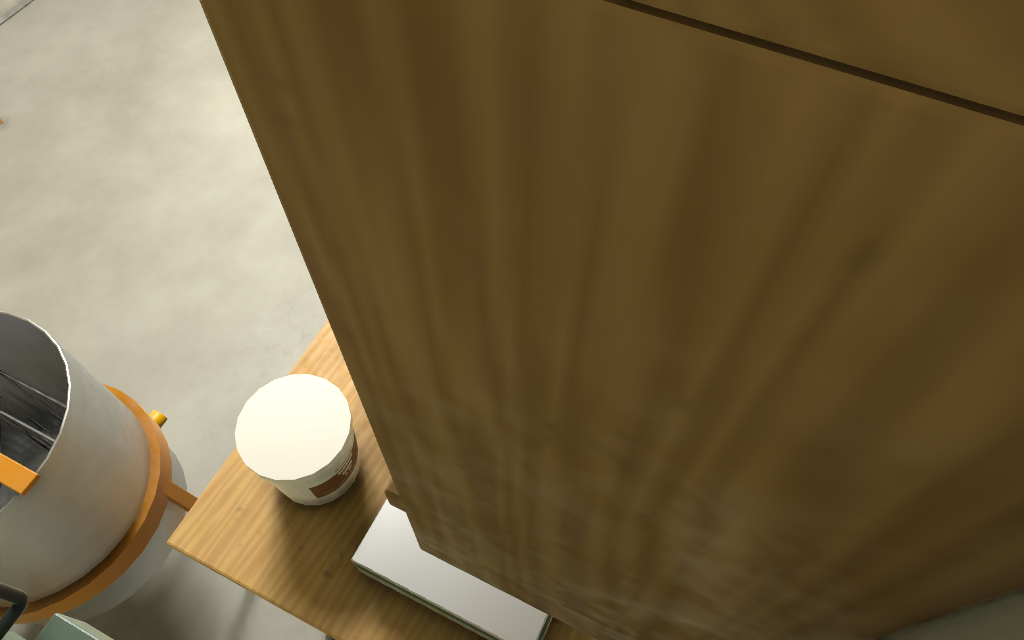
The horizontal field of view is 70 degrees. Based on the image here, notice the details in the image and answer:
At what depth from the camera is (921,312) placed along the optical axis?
0.360 feet

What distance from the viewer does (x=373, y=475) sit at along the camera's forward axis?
112.4 centimetres

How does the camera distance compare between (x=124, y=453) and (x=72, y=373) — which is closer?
(x=72, y=373)

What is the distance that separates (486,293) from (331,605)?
38.75 inches

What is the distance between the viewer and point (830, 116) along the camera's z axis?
91 millimetres

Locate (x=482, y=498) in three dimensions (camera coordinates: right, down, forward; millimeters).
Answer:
(-12, 74, 300)

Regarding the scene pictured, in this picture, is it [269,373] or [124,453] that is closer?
[124,453]

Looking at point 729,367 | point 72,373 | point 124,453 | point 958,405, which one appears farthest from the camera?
point 124,453

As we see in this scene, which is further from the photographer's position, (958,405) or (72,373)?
(72,373)

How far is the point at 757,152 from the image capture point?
0.100 metres

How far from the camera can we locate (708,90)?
9.6 cm

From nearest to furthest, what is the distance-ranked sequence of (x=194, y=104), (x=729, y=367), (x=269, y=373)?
(x=729, y=367), (x=269, y=373), (x=194, y=104)

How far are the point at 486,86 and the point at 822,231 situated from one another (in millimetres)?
55

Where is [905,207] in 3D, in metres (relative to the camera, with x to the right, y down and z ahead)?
(0.052, -0.015, 0.096)

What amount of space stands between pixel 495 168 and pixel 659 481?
11.4cm

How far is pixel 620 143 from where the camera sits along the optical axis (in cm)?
11.0

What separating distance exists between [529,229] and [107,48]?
137.76 inches

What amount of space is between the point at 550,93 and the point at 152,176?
113.81 inches

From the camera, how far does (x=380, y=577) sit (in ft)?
3.285

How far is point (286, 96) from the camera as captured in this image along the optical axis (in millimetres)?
139

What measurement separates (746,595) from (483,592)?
0.774 meters

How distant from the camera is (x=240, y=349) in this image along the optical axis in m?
2.266

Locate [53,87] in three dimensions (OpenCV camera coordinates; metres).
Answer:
(-1.817, -0.921, 2.881)
